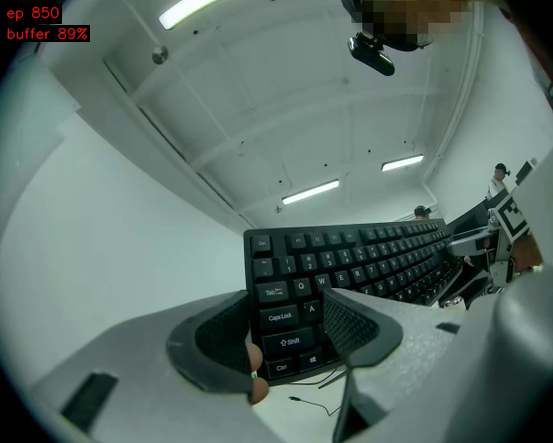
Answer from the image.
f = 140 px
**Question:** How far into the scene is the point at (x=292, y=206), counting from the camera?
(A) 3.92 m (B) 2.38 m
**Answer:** A

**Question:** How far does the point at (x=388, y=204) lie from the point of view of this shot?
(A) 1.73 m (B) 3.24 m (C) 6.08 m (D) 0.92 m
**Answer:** B

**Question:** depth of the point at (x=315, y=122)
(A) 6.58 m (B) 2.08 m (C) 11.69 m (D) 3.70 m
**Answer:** B

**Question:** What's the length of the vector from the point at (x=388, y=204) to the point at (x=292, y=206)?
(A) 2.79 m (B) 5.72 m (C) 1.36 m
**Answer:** A

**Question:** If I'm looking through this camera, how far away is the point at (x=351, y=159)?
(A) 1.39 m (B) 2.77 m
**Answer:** B

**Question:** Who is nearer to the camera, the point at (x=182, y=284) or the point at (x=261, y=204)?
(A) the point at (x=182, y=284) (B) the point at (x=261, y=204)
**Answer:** A

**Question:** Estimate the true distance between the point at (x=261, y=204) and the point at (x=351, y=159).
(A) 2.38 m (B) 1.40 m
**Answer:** A

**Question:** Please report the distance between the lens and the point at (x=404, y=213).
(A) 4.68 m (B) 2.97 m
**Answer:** B

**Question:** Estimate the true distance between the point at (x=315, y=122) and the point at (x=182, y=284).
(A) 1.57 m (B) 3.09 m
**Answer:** B

